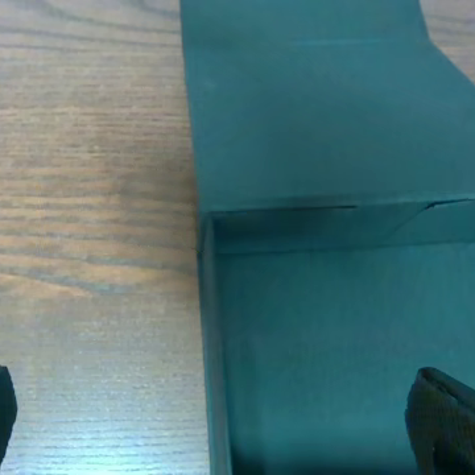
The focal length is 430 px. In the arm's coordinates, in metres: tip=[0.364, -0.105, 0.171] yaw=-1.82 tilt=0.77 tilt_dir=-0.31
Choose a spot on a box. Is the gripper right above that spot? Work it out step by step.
Box: pixel (393, 256)
Going straight down, the gripper lands at: (189, 381)
Offset right in the image ~ 0.139 m
Offset up in the image ~ 0.082 m
Image right, in the arm's axes = (cos(yaw), sin(yaw)) = (cos(-1.82), sin(-1.82)) = (-0.247, -0.969)
Image up, in the arm's axes = (-sin(yaw), cos(yaw)) = (0.969, -0.247)
Move = offset right * image right + offset up * image up = 0.139 * (-0.247, -0.969) + 0.082 * (0.969, -0.247) = (0.045, -0.155) m
Goal = tip + move = (0.364, -0.105) + (0.045, -0.155) = (0.409, -0.260) m
Length of the move = sqrt(0.045**2 + (-0.155)**2) = 0.161 m
Lined up (within 0.02 m)? 0.161 >= 0.02, so no
